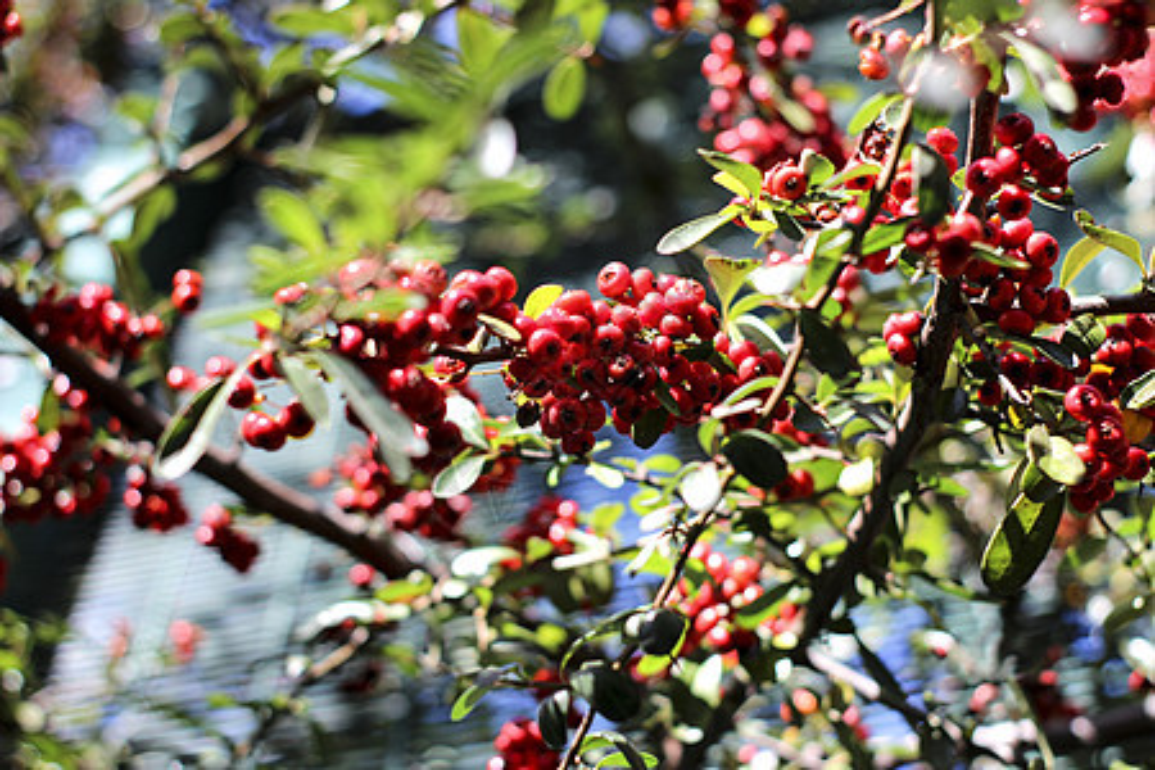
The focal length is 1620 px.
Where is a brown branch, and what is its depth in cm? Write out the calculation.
Pixel: (907, 422)
Endpoints: (804, 642), (994, 98)
Apparent span = √((994 − 804)² + (642 − 98)²) = 576 px
Actual span ≈ 12.7 cm
Distance from the camera = focal length × actual span / apparent span = 1620 × 12.7 / 576 = 35.7 cm
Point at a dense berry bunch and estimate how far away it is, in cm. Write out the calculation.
Pixel: (627, 358)
Endpoints: (509, 376), (773, 352)
Apparent span = √((773 − 509)² + (376 − 352)²) = 265 px
Actual span ≈ 5.6 cm
Distance from the camera = focal length × actual span / apparent span = 1620 × 5.6 / 265 = 34.2 cm
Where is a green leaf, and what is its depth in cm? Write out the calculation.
Pixel: (376, 414)
Endpoints: (329, 352), (411, 470)
Apparent span = √((411 − 329)² + (470 − 352)²) = 144 px
Actual span ≈ 2.7 cm
Distance from the camera = focal length × actual span / apparent span = 1620 × 2.7 / 144 = 30.4 cm
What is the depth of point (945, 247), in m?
0.310
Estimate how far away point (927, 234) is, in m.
0.313
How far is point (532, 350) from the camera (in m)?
0.332
